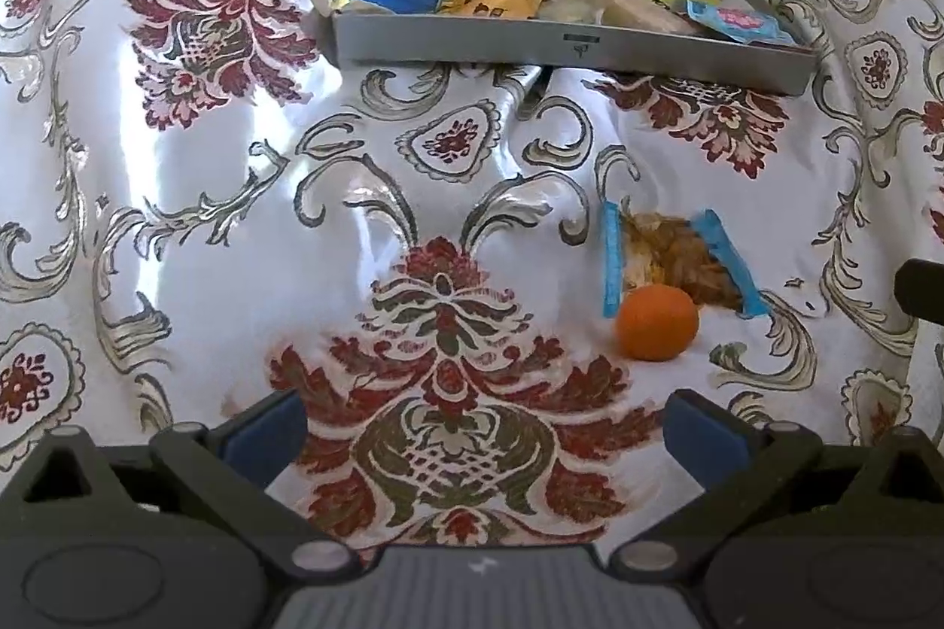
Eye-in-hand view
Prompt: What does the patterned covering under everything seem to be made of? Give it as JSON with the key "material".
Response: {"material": "fabric"}

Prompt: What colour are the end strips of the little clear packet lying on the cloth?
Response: Light blue

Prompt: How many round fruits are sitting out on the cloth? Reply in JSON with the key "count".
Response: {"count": 1}

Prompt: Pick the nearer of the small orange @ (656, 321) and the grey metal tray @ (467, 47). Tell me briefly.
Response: The small orange, it seems.

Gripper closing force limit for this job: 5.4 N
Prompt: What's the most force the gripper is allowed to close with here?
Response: The gripper's closing force is limited to 5.4 N.

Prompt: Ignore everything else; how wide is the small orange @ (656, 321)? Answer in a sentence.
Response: It's about 3.8 cm across.

